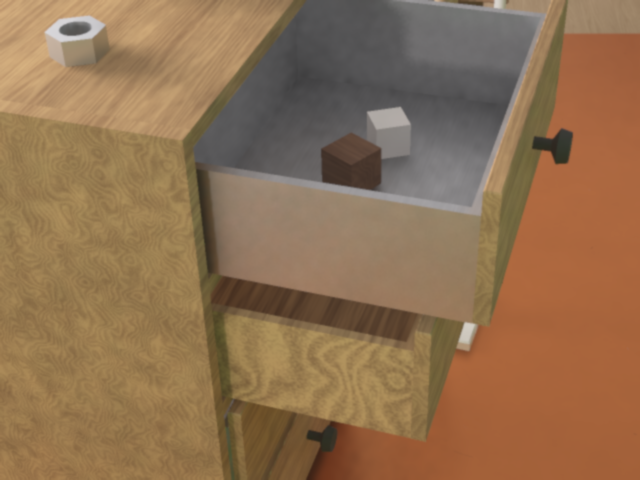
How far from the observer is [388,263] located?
73.0 cm

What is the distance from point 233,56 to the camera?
78.5 centimetres

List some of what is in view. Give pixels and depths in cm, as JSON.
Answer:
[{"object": "nut", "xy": [77, 41], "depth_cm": 76.8}, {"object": "cube", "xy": [352, 163], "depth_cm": 83.5}]

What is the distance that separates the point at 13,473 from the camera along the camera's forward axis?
994mm

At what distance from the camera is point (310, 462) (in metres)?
1.133

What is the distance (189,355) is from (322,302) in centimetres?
17.4

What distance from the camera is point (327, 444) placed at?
3.554 ft

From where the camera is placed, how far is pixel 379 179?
868 millimetres

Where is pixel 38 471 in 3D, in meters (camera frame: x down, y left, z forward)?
(0.212, 0.258, 0.979)

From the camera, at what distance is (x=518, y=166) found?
28.96 inches

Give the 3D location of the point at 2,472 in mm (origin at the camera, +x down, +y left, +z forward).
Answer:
(218, 298, 999)

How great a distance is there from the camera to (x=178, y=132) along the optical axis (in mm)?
701

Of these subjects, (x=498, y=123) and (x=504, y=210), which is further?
(x=498, y=123)

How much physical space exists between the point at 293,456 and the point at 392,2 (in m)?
0.450

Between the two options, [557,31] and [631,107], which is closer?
[557,31]

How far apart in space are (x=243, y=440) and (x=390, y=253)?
0.842 feet

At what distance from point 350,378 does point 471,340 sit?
20.23 inches

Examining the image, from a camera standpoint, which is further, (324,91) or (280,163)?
(324,91)
